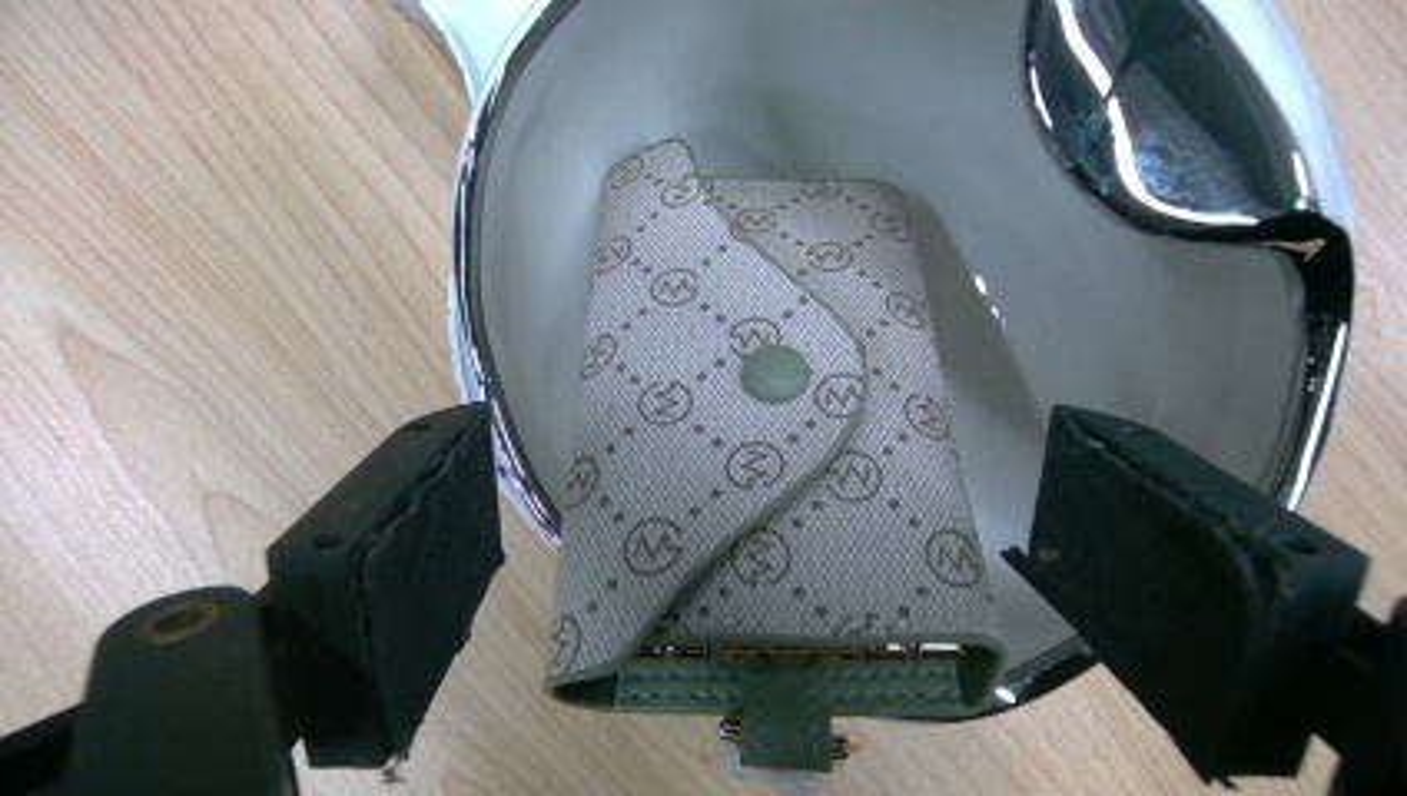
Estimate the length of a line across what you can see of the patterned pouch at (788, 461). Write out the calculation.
Physical span ≈ 5.8 cm
Opposite edges: (579, 437), (962, 481)
Span in pixels = sqrt((962 - 579)^2 + (481 - 437)^2) = 386 px
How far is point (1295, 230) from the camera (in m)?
0.08
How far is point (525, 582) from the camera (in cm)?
19.1
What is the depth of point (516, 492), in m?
0.12
